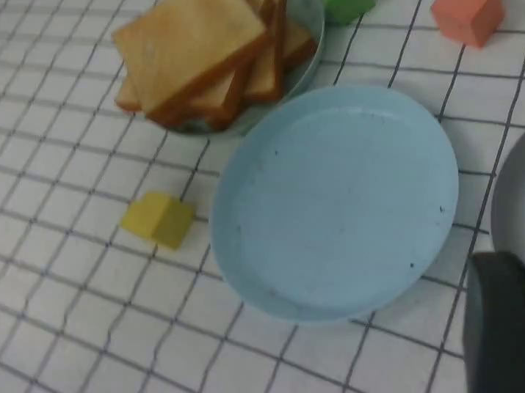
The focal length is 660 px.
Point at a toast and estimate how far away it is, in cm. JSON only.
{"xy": [176, 64], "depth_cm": 53.1}
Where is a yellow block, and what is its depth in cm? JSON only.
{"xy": [160, 215], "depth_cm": 50.3}
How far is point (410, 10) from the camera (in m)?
0.55
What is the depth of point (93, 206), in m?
0.59
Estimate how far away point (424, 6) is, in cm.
54.1
